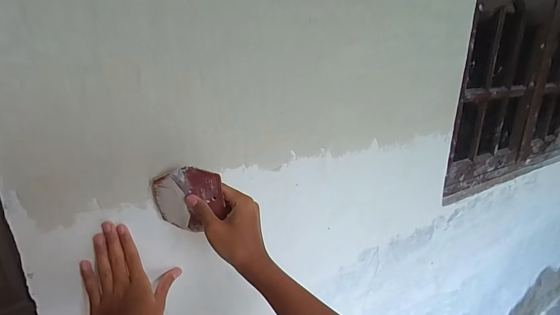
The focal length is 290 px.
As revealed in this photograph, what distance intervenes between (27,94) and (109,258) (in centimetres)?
22.5

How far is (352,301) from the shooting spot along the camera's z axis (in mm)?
740

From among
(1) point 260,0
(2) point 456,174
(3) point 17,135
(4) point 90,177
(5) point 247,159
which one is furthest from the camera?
(2) point 456,174

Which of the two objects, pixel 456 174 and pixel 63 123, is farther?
pixel 456 174

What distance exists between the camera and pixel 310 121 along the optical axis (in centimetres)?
52.8

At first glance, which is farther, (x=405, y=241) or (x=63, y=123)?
(x=405, y=241)

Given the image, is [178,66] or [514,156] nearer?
[178,66]

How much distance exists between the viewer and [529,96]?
3.286 feet

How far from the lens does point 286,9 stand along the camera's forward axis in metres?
0.438

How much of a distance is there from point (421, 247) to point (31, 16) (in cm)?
93.7

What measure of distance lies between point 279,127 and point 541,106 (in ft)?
3.749

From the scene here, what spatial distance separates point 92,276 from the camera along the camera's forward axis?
0.394 m

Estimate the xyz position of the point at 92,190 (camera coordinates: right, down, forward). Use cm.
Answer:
(-24.1, 4.3, 37.3)

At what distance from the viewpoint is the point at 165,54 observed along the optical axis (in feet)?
1.211

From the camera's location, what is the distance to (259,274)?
1.148ft

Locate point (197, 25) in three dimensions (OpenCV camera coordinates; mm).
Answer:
(-108, -173, 380)

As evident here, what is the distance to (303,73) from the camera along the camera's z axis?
496 mm

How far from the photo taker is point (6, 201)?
1.085ft

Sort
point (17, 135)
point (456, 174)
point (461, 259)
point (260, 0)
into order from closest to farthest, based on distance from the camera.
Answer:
point (17, 135), point (260, 0), point (456, 174), point (461, 259)

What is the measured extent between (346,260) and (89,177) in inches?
21.52

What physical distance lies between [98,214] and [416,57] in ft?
2.102

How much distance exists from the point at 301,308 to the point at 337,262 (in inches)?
13.92

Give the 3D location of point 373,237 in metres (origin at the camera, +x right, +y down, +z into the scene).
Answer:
(0.227, 0.194, 0.706)
